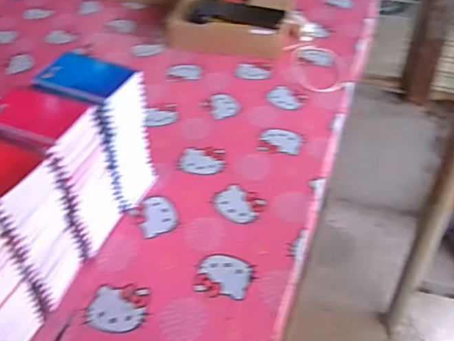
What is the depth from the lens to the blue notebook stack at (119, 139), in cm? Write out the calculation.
Opposite edges: (58, 57), (152, 185)
Actual size across the line of sight ≈ 25.1 cm
Size in pixels = √((152 − 58)² + (185 − 57)²) = 159 px
Focal length ≈ 500 px
Depth = focal length × actual size ÷ size in pixels = 500 × 25.1 ÷ 159 = 78.9 cm
